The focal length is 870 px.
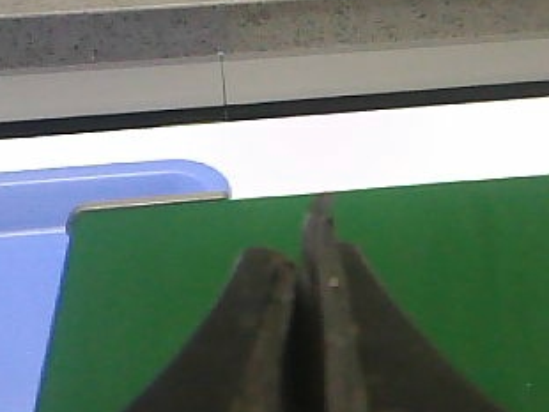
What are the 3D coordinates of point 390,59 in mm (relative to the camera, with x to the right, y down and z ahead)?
(82, -103, 602)

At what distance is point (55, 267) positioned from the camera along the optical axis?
19.98 inches

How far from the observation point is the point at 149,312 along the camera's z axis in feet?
1.26

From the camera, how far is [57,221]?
53.1cm

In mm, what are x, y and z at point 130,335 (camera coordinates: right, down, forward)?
(-60, 53, 376)

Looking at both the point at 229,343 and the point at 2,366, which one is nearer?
the point at 229,343

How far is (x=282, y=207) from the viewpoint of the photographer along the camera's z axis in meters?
0.44

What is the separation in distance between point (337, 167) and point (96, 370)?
252 millimetres

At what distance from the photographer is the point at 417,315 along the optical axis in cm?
37.6

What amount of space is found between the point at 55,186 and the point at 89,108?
0.355 feet

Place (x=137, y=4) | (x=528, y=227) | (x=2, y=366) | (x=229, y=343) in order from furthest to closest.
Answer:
(x=137, y=4) > (x=2, y=366) > (x=528, y=227) > (x=229, y=343)

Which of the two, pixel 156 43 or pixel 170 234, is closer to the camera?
pixel 170 234

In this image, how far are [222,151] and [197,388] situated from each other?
0.51 meters

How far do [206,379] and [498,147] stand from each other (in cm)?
51.8

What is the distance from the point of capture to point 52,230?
53.2 cm

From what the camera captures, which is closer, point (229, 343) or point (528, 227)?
point (229, 343)

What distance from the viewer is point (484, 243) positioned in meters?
0.41

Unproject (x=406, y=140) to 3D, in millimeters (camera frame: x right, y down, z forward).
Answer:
(90, -44, 587)

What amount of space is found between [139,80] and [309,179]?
142 mm

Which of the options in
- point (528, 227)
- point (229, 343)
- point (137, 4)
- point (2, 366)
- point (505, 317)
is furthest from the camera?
point (137, 4)

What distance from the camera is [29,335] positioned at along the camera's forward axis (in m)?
0.47

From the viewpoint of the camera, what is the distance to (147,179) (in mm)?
524

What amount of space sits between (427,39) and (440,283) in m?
0.25
